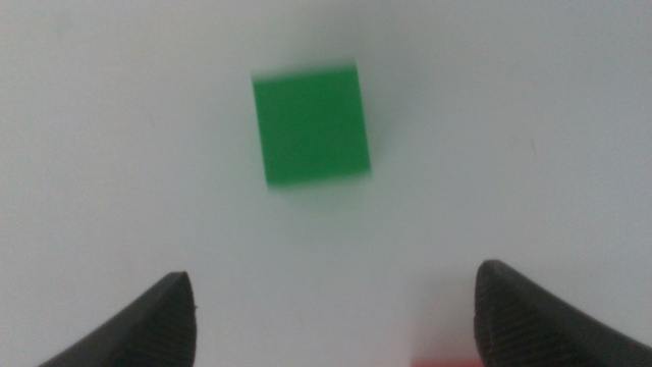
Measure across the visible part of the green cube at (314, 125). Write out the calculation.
True span ≈ 4.6 cm
Opposite edges: (258, 134), (363, 119)
Apparent span = √((363 − 258)² + (134 − 119)²) = 106 px
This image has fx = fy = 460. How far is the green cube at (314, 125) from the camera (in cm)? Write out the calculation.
Distance from the camera = focal length × true span / apparent span = 460 × 4.6 / 106 = 20.0 cm
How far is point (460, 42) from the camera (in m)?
0.268
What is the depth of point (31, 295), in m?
0.255
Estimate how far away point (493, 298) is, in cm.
10.7
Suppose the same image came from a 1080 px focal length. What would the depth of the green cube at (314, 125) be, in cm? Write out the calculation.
Distance from the camera = focal length × true span / apparent span = 1080 × 4.6 / 106 = 46.9 cm
